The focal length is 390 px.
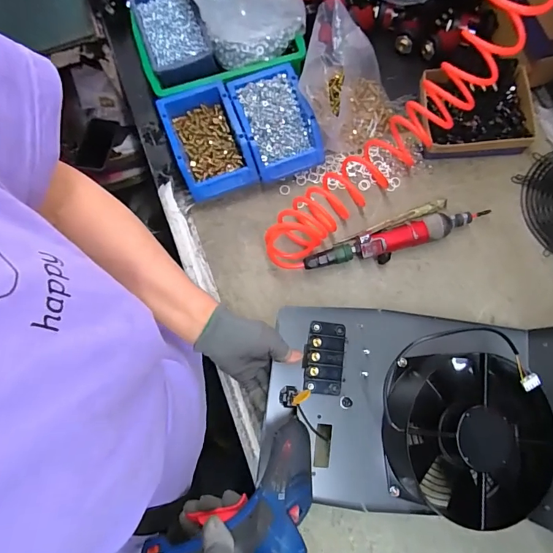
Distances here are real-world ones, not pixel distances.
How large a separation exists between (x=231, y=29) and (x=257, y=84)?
0.09 meters

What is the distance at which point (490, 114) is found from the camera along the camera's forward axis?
2.079 ft

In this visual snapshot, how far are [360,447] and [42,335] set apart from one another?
0.41m

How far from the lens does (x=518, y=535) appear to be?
1.604 feet

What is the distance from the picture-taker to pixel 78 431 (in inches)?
9.50

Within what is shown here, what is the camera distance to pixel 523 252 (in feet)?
1.94

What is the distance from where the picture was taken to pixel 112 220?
40.7cm

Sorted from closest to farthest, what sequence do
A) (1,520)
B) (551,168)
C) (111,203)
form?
(1,520)
(111,203)
(551,168)

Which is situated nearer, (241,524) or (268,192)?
(241,524)

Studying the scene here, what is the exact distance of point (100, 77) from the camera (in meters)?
1.09

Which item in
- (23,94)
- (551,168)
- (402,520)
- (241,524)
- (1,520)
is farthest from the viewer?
(551,168)

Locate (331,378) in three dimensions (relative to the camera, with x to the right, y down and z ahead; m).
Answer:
(0.074, 0.134, 0.502)

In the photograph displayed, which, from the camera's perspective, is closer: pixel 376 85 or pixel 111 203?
pixel 111 203

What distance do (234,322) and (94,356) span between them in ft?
0.71

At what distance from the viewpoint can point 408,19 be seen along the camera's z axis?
2.201ft

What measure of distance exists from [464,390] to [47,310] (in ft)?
1.59

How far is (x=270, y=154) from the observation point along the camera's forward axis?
62.7 cm

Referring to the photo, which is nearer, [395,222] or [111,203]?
[111,203]

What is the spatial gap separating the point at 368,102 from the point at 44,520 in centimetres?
66.8

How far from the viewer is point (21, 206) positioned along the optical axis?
0.28 meters

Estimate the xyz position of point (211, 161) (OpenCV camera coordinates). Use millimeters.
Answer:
(-101, -182, 653)

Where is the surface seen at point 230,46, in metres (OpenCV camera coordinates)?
(-0.067, -0.349, 0.628)

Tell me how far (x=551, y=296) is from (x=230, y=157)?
1.809ft
